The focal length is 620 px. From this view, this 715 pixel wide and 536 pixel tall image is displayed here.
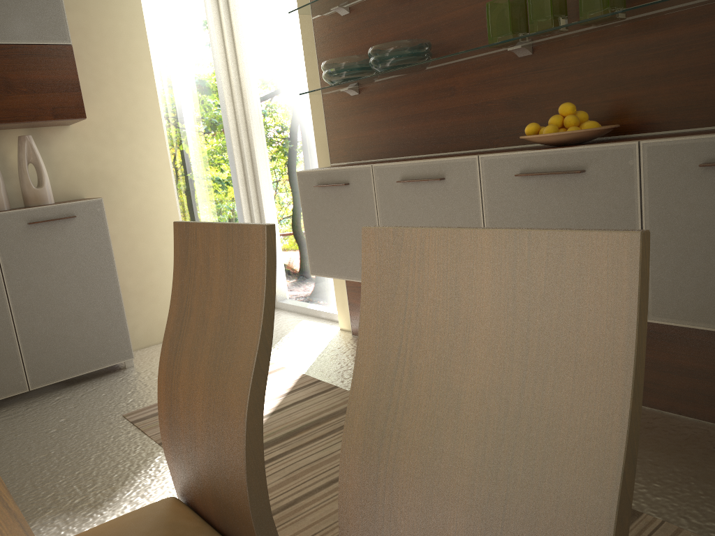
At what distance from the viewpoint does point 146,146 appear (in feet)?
13.1

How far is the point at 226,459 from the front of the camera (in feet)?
3.34

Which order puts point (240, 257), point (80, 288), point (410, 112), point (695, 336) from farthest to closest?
point (80, 288) > point (410, 112) > point (695, 336) > point (240, 257)

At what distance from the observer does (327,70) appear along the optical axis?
2974 mm

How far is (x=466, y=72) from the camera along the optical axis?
2.72 metres

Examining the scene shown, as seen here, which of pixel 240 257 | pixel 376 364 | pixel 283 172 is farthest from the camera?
pixel 283 172

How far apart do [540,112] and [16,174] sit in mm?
2879

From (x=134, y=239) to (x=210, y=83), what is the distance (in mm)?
1244

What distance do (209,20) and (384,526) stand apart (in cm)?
427

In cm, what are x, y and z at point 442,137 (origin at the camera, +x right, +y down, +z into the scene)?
(40, -61, 291)

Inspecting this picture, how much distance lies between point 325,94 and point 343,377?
1589 mm

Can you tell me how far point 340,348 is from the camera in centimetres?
358

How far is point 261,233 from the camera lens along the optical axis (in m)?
0.97

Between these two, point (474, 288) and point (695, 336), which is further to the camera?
point (695, 336)

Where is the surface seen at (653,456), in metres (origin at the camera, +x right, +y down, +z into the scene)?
(0.98, 0.63, 2.05)

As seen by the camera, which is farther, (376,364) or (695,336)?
(695,336)

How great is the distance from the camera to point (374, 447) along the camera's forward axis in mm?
743

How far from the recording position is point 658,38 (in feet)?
6.83

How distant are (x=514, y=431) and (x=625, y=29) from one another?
200 centimetres

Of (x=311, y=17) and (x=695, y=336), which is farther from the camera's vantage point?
(x=311, y=17)

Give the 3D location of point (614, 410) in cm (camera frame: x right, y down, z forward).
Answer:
(23, 12, 54)

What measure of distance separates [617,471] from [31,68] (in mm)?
3543

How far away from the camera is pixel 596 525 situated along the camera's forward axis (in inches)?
21.2
